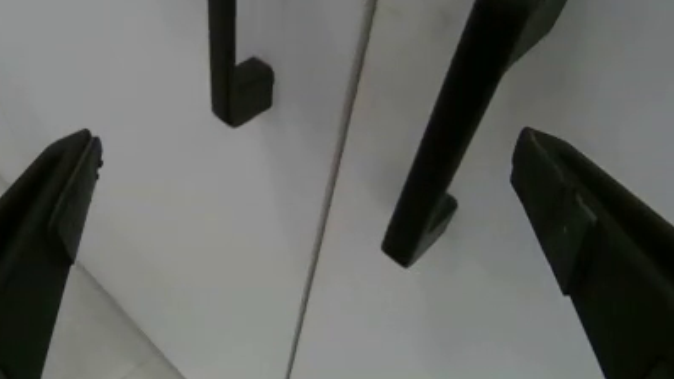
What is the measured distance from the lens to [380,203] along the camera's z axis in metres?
0.198

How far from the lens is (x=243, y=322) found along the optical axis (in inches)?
14.33

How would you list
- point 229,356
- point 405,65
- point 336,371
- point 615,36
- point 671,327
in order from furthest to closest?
point 229,356, point 336,371, point 405,65, point 615,36, point 671,327

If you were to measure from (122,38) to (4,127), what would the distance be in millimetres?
421

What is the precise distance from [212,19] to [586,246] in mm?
121

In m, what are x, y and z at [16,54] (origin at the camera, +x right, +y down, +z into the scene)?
(-0.249, -0.104, 0.399)

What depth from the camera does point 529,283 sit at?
0.570 feet

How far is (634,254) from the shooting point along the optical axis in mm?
91

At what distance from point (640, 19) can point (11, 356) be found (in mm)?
127

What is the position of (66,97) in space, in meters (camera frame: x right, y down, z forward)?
(-0.190, -0.064, 0.368)

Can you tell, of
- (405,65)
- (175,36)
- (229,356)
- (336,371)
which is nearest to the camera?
(405,65)

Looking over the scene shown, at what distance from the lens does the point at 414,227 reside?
161 millimetres

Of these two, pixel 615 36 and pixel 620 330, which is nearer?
pixel 620 330

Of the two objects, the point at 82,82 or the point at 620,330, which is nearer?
the point at 620,330

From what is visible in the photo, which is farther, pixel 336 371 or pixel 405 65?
pixel 336 371

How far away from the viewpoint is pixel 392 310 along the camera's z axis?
0.763ft

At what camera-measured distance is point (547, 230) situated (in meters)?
0.114

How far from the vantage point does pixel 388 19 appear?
152 mm

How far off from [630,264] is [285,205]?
0.542 ft

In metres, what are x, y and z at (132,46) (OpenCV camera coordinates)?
(-0.099, -0.069, 0.257)

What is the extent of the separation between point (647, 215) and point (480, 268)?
0.091m

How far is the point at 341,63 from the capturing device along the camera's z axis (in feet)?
0.566

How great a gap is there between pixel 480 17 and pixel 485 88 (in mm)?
16
